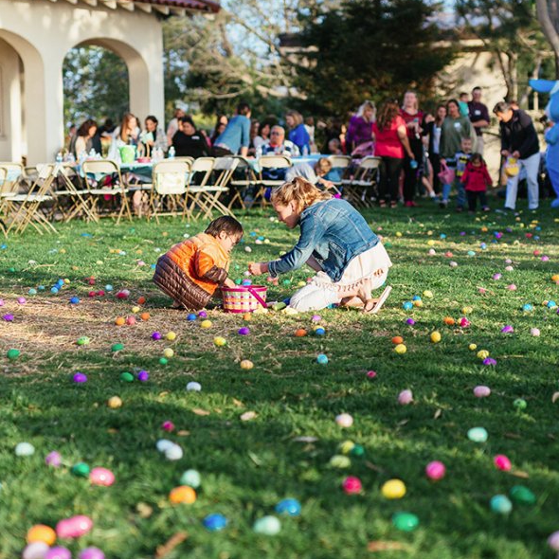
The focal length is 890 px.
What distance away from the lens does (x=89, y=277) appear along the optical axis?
7918 millimetres

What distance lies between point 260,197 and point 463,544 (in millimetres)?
13579

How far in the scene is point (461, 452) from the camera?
343cm

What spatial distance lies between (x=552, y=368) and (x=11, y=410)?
276cm

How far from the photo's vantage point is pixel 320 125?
834 inches

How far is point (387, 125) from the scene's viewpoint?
14.1m

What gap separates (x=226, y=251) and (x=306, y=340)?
1332 millimetres

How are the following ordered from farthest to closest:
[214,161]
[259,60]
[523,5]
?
[259,60] → [523,5] → [214,161]

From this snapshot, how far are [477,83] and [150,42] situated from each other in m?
14.8

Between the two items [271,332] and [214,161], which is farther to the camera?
[214,161]

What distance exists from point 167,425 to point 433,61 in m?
19.9

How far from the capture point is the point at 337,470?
128 inches

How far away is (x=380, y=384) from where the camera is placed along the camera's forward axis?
442 cm

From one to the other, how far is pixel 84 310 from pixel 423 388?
10.1 ft

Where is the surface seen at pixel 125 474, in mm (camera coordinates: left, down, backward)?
(554, 701, -3201)

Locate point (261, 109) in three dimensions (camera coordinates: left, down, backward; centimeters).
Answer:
(59, -545, -2850)

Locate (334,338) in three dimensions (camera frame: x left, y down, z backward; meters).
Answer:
(-0.34, 0.37, -5.53)

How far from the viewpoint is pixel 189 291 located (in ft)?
20.7

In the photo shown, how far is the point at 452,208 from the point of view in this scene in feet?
47.0

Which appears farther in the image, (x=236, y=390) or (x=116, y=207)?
(x=116, y=207)

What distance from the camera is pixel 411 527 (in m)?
2.75

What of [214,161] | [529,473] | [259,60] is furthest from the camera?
[259,60]

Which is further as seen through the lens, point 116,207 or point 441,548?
point 116,207
